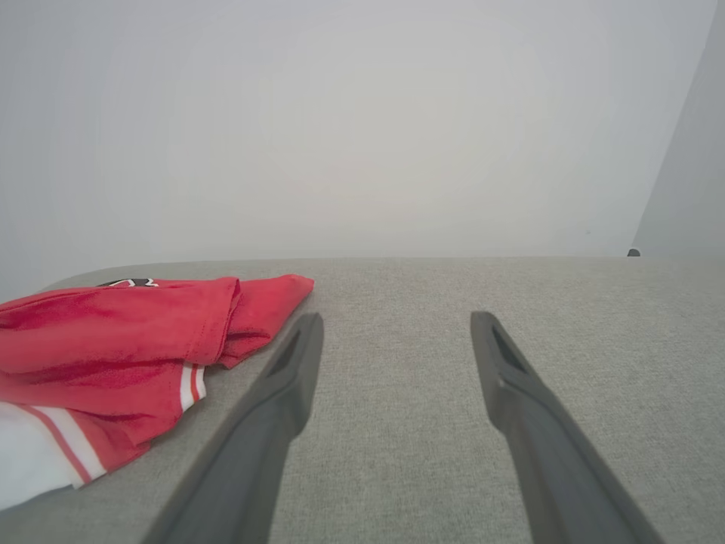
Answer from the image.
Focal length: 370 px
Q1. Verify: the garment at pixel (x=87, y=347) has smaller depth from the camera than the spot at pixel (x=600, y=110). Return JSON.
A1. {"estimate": true}

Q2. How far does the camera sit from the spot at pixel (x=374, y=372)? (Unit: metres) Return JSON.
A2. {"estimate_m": 0.281}

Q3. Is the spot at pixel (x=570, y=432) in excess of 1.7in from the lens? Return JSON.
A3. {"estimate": true}

